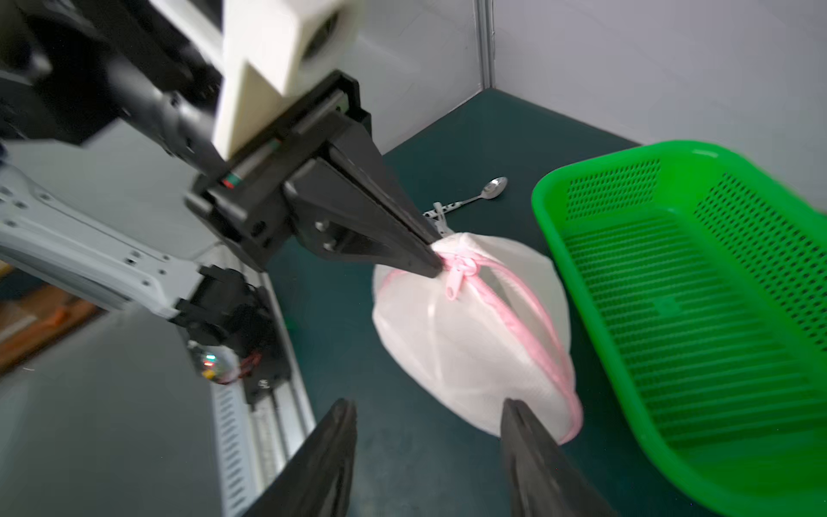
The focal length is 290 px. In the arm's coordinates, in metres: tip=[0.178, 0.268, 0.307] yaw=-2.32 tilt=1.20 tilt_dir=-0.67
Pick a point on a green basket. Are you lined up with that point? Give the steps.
Green basket: at (544, 210)
Spot straight below the gripper: (479, 496)
Offset right in the picture ≈ 0.126 m
Offset up in the picture ≈ 0.276 m
Picture right, in the arm's axes = (cos(yaw), sin(yaw)) = (cos(-2.32), sin(-2.32)) = (-0.681, -0.732)
Picture up, in the arm's axes = (-sin(yaw), cos(yaw)) = (0.732, -0.681)
Move = offset right × picture right + offset up × picture up = 0.126 × (-0.681, -0.732) + 0.276 × (0.732, -0.681) = (0.116, -0.280) m
Goal = tip + move = (0.178, 0.268) + (0.116, -0.280) = (0.294, -0.012) m
Length of the move = √(0.116² + (-0.280)²) = 0.303 m
Lined up (within 0.02 m)? 0.303 ≥ 0.02, so no
